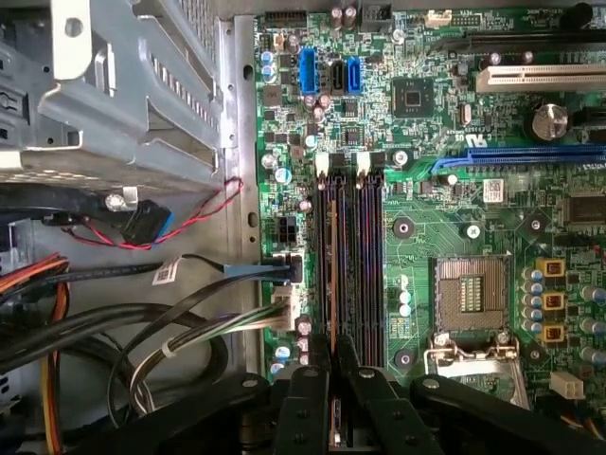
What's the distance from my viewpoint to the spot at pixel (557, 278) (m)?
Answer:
The spot at pixel (557, 278) is at a depth of 0.212 metres.
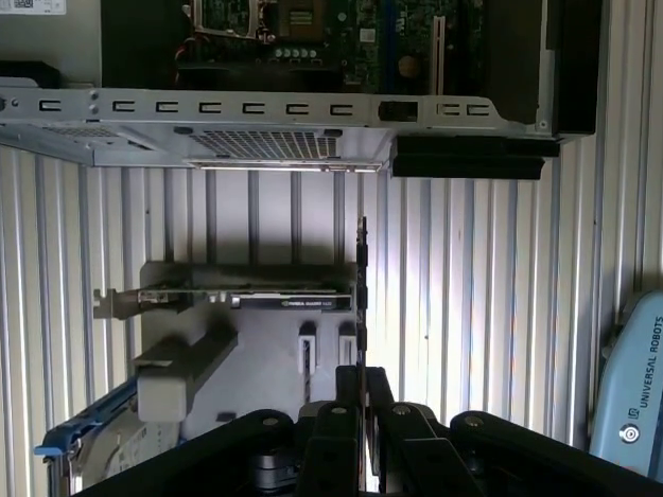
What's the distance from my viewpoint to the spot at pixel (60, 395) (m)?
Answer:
The spot at pixel (60, 395) is at a depth of 0.396 metres.
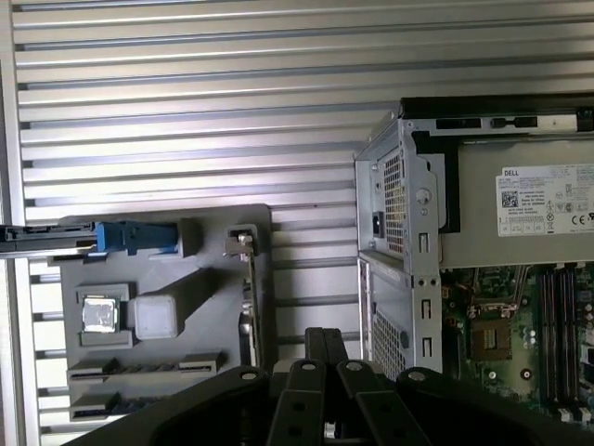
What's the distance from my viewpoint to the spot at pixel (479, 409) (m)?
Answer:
The spot at pixel (479, 409) is at a depth of 0.089 metres.
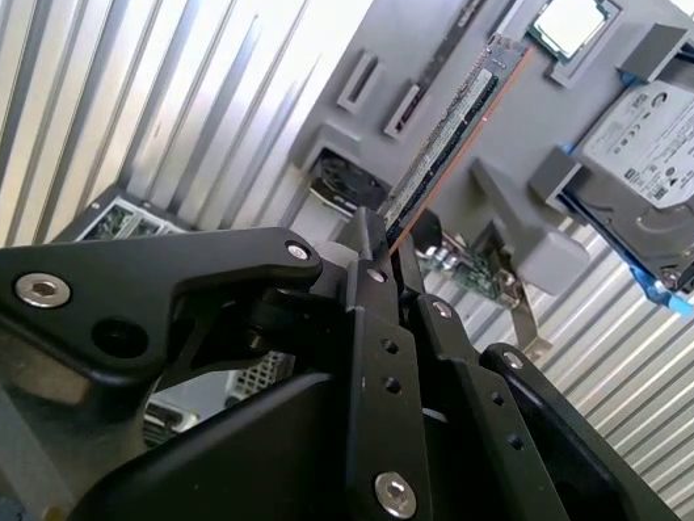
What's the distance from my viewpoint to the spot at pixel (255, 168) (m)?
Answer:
The spot at pixel (255, 168) is at a depth of 0.379 metres.
